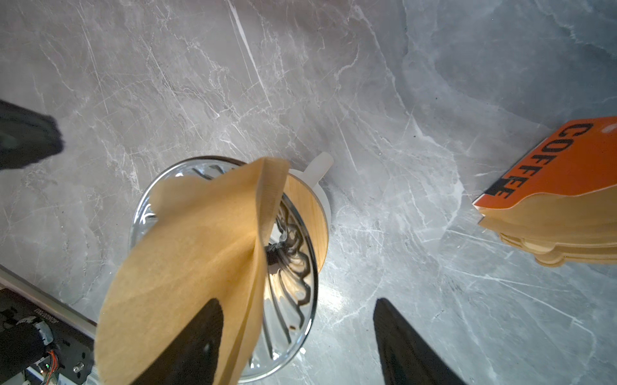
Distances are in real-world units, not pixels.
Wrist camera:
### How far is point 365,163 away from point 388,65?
Best guess: 10.2 cm.

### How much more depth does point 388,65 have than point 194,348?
Point 388,65 sits 16.9 cm further back.

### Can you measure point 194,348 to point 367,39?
About 28.5 cm, straight-line.

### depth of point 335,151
Looks like 25.4 cm.

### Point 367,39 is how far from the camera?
Its depth is about 24.0 cm.

